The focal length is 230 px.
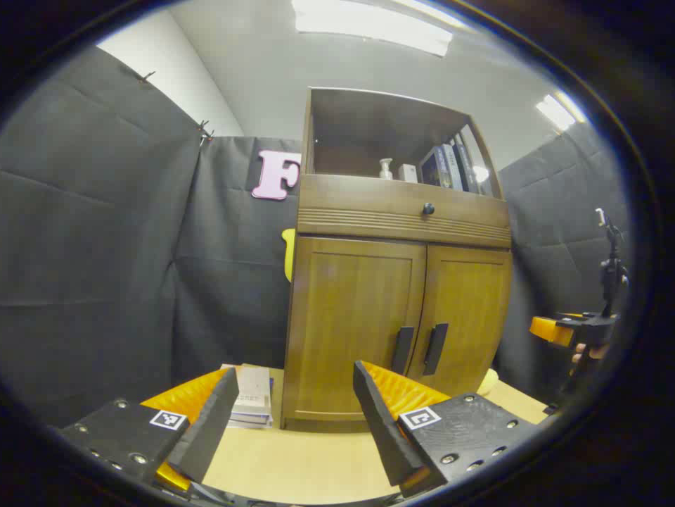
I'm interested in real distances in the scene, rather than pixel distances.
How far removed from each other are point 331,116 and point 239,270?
87.1 centimetres

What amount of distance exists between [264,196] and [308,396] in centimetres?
102.0

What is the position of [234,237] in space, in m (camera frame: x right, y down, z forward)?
(-0.487, -0.088, 0.986)

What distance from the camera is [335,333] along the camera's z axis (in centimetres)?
45.9

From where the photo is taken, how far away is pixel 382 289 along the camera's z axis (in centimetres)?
47.7

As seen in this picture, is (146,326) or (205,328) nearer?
(146,326)

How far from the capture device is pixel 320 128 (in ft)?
2.706

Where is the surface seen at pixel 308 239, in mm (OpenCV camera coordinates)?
(-61, -33, 470)

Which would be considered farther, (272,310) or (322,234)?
(272,310)

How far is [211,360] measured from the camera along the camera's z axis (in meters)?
0.836

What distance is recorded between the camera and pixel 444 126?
2.259 ft

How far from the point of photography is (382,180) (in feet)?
1.679

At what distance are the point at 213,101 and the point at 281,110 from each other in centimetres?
75.8

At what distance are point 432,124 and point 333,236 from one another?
70.7cm

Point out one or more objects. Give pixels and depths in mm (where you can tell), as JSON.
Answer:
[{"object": "brown wooden shoe cabinet", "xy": [396, 282], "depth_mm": 482}, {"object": "table", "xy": [294, 461]}, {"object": "round knob", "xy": [428, 208], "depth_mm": 489}]

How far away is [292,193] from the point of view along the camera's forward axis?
111.7cm

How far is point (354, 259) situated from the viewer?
1.560ft

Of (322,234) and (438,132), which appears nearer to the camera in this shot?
(322,234)
